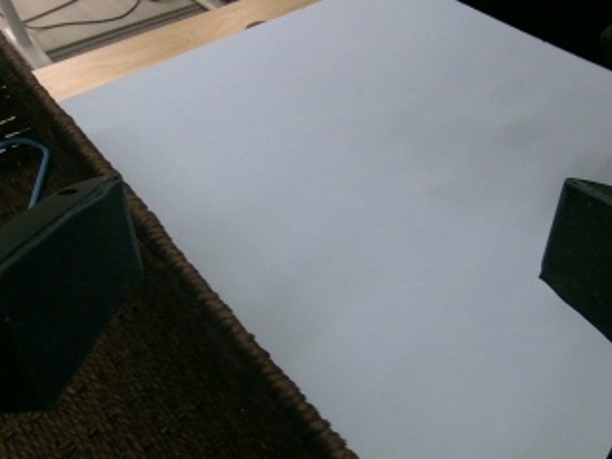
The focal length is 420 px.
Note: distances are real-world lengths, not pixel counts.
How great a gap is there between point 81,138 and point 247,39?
13.38 inches

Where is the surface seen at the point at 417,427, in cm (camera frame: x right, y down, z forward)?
(6.4, 11.4, 23.5)

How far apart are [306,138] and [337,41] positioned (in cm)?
18.3

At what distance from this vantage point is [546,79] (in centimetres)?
46.9

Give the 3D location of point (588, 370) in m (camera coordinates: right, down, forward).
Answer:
(0.182, 0.091, 0.261)

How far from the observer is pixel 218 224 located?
31.6cm

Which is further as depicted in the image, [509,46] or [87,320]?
[509,46]

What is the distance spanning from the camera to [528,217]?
33.8 centimetres

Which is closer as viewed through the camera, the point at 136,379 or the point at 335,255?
the point at 136,379

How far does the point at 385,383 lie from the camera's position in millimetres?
250

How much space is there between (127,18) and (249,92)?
5.158 feet

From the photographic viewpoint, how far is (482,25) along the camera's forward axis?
0.542 m

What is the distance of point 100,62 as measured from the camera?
467mm

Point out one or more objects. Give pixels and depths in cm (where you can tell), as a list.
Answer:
- white table (371,192): 34.6 cm
- hanger (44,161)

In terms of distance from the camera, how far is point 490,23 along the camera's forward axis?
54.6 centimetres

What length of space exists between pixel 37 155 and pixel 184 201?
130 millimetres

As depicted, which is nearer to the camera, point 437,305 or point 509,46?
point 437,305

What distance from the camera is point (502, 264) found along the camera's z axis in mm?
308
